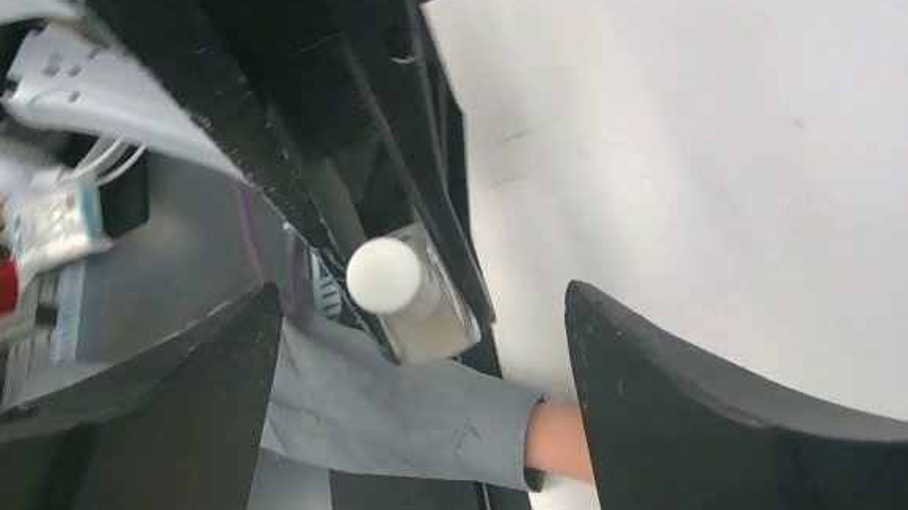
Q: Does the grey sleeve near <395, 413> fail to be nearer the camera than the cap near <384, 272>?
A: yes
Q: If the grey sleeve near <395, 413> and the cap near <384, 272> were lined up directly in front of the lens without changing how far each is from it, which would stay fully visible, the cap near <384, 272> or the grey sleeve near <395, 413>?
A: the cap
Q: Would the cap near <384, 272> have a smaller row number than the grey sleeve near <395, 413> in an image array where row 0 is the top?
A: yes
